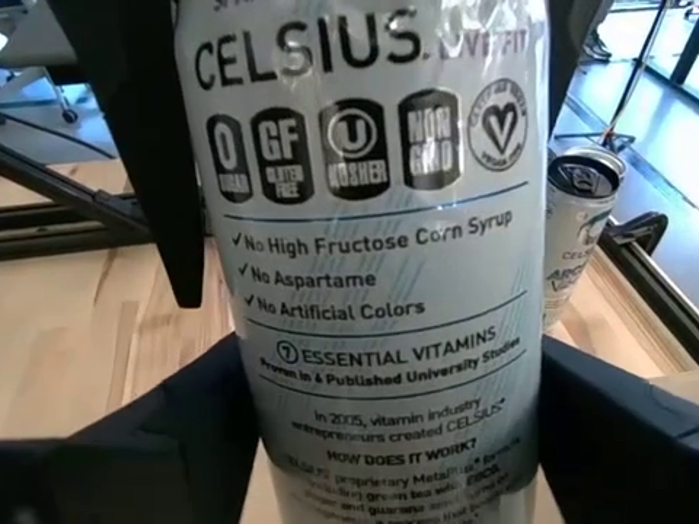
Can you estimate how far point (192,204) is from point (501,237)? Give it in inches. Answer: 2.0 inches
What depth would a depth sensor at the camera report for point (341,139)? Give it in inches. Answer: 2.4 inches
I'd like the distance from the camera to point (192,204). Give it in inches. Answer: 3.2 inches
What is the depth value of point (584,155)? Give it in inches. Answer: 14.2 inches
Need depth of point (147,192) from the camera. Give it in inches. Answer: 3.1 inches
